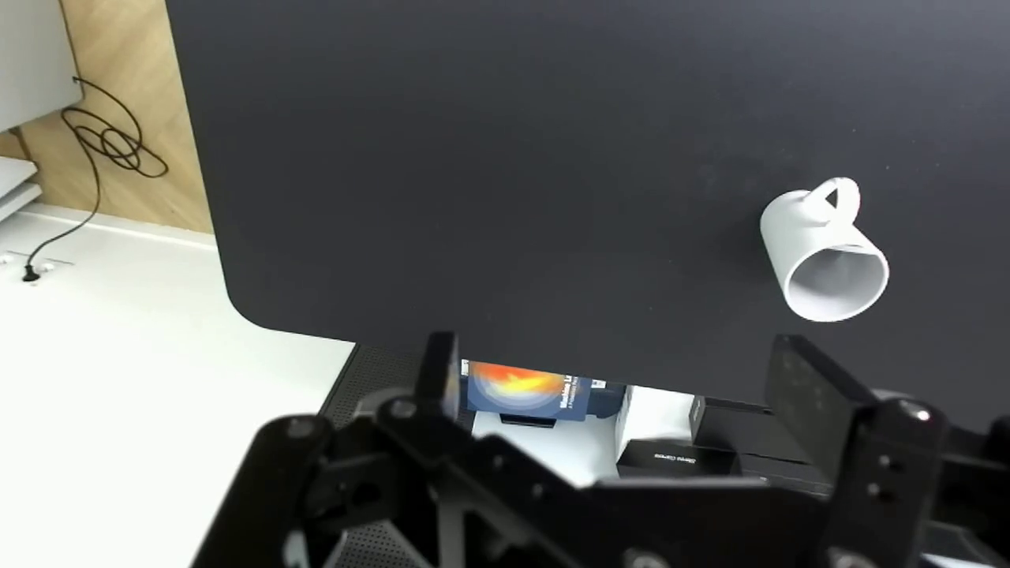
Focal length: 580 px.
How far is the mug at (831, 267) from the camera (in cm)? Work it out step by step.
True span ~ 13.7 cm
Edge pixels: (801, 190), (850, 317)
Span in the image = sqrt((850 - 801)**2 + (317 - 190)**2) = 136 px
Depth = focal length * true span / span in the image = 580 * 13.7 / 136 = 58.4 cm
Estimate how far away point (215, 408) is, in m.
1.198
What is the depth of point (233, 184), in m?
0.680
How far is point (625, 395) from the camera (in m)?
1.152
